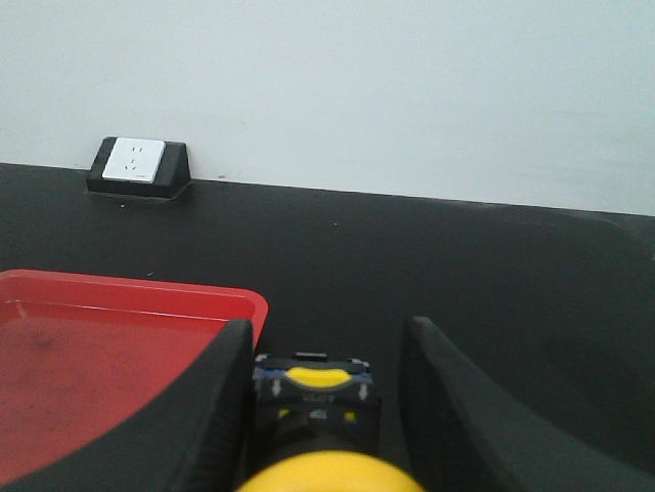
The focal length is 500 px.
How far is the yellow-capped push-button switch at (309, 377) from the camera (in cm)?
10.5
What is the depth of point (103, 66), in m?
0.85
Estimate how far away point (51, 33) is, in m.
0.84
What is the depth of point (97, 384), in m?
0.49
